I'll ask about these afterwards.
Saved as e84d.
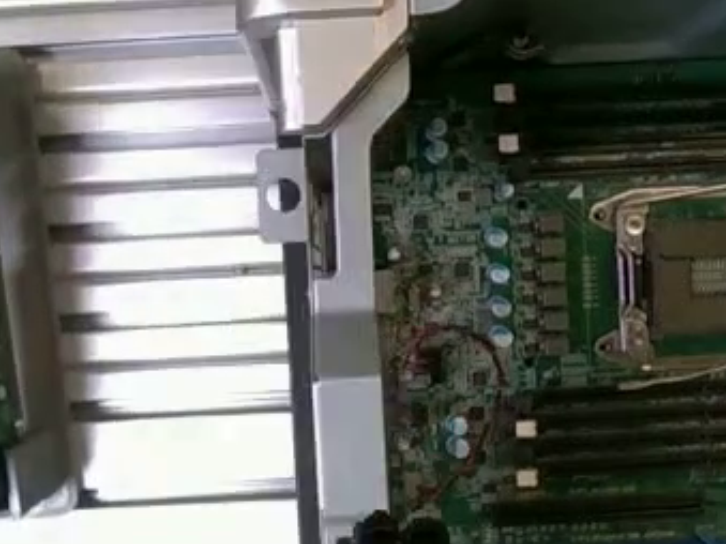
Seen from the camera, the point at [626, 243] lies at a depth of 0.357 m.
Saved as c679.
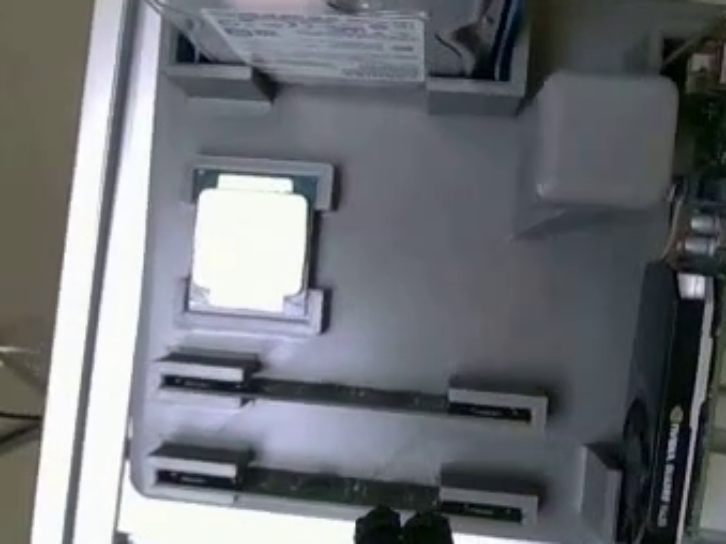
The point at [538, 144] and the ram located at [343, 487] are 0.173 m apart.
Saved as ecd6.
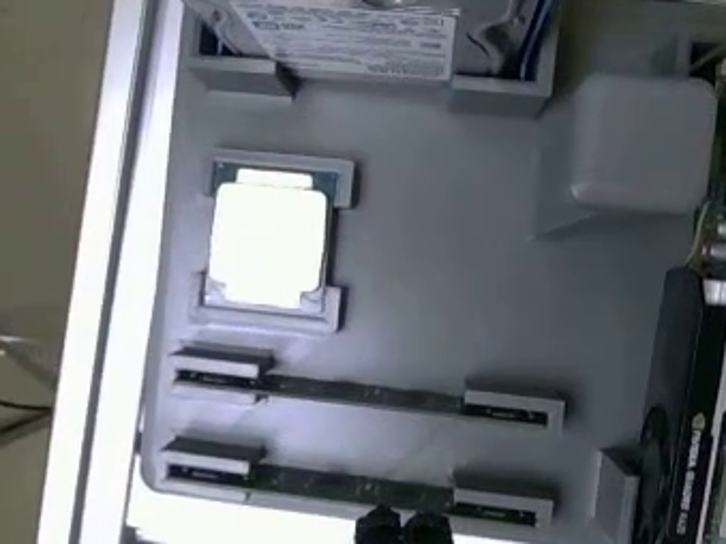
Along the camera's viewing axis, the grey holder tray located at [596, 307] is 0.313 m out.
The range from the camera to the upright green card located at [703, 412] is 0.242 m.
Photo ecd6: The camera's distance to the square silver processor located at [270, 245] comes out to 0.311 m.
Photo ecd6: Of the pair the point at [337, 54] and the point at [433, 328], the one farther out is the point at [433, 328].
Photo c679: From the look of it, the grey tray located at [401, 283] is 0.321 m from the camera.
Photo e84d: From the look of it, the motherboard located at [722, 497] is 0.360 m from the camera.
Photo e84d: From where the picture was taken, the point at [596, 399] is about 0.356 m away.
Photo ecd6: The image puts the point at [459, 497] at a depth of 0.301 m.
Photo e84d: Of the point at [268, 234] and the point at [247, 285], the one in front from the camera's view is the point at [268, 234].
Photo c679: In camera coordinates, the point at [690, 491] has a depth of 0.245 m.
